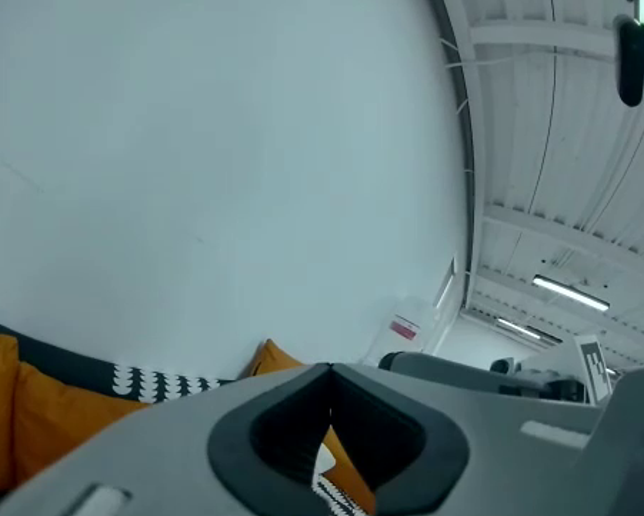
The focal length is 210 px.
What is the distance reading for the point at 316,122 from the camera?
644 mm

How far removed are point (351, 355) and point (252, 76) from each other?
1454 millimetres

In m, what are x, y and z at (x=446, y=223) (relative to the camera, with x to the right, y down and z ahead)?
(1.224, -0.340, 1.937)

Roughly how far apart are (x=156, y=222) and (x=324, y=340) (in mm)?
891

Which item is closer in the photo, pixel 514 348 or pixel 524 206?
pixel 524 206

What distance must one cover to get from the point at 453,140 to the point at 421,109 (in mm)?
694

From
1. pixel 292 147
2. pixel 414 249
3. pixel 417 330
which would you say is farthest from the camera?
pixel 414 249

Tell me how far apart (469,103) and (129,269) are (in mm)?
2203

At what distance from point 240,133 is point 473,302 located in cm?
624.8

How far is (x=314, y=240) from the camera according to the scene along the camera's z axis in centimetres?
81.0

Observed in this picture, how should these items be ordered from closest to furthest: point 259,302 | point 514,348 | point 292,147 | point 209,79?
1. point 209,79
2. point 292,147
3. point 259,302
4. point 514,348

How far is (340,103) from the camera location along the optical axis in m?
0.680

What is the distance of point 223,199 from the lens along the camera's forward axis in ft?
1.742

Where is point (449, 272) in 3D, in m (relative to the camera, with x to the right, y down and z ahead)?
(1.803, 0.205, 2.794)

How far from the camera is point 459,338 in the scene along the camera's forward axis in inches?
193.44

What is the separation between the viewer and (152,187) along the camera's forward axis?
403mm

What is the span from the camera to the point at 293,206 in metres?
0.695

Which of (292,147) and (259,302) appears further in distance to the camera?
(259,302)

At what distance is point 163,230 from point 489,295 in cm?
582.0

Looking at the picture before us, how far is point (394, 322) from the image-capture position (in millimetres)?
1435

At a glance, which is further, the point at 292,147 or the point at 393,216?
the point at 393,216

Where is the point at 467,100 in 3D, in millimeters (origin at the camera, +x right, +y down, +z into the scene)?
(1137, -1245, 1273)

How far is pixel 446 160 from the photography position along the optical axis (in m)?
1.508
